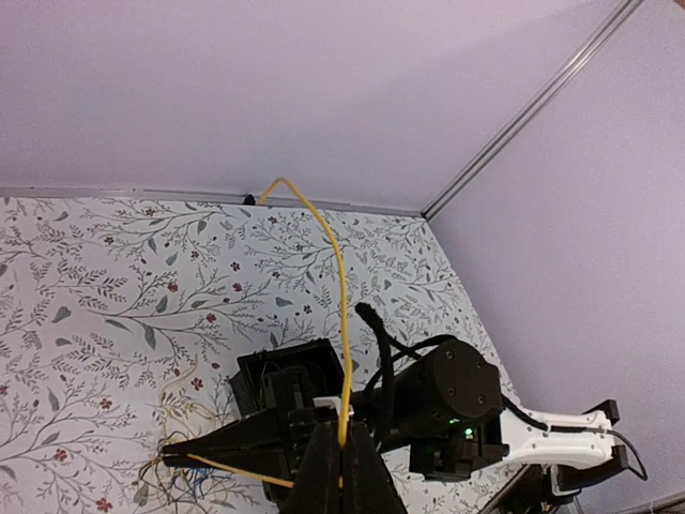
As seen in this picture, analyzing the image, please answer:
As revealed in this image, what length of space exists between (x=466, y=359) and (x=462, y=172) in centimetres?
82.9

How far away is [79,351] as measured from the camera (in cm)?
37.3

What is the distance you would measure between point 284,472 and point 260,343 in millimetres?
346

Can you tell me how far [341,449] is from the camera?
0.279 ft

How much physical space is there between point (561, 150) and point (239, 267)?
0.78m

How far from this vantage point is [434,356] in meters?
0.22

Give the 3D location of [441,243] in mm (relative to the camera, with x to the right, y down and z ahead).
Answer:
(304, -25, 1053)

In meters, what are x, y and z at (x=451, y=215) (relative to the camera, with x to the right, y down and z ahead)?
(0.327, -0.106, 1.027)

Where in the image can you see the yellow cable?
[344,326]

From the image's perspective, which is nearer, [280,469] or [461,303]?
[280,469]

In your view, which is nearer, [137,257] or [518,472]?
[137,257]

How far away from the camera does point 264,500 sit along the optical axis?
0.39m

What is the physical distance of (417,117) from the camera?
70.9 cm

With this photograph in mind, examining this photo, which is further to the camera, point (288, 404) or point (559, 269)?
point (559, 269)

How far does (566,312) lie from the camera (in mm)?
755

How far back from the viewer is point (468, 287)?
3.208 ft

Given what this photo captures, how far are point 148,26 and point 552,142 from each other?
879 mm

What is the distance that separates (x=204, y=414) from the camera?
0.42 meters
